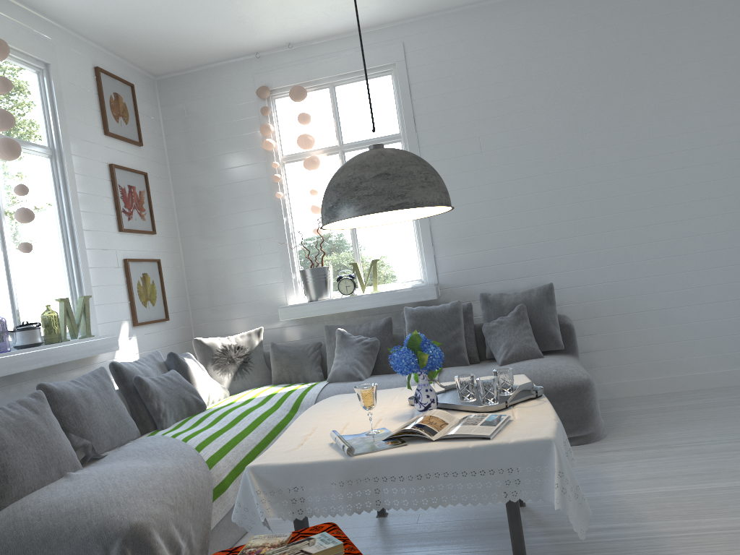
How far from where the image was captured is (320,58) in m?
6.11

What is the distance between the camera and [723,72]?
17.8 ft

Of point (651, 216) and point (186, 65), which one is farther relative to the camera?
point (186, 65)

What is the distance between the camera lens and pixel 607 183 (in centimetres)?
565

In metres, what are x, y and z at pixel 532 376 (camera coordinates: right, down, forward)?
(1.17, 0.63, 4.61)

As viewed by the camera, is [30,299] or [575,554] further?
[30,299]

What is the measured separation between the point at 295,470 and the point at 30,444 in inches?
68.1

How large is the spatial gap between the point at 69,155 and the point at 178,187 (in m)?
1.57

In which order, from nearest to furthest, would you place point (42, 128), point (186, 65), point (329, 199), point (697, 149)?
point (329, 199), point (42, 128), point (697, 149), point (186, 65)

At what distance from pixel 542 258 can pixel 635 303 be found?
890mm

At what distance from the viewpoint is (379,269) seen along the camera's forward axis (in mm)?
6145

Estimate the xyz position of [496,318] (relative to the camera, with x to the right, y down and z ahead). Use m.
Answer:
(1.06, 0.25, 5.38)

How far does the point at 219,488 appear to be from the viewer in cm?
342

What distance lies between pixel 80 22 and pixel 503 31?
11.7ft

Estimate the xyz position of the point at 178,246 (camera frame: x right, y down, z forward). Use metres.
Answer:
(-1.92, -0.43, 6.42)

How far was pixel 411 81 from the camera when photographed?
234 inches

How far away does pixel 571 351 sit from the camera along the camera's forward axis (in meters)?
5.35

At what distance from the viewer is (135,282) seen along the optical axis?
5.53 m

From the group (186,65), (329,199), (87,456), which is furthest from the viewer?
(186,65)

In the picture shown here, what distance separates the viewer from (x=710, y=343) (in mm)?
5534

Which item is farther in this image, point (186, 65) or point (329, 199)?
point (186, 65)

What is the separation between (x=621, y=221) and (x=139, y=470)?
440 cm

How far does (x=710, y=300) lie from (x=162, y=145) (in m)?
5.31
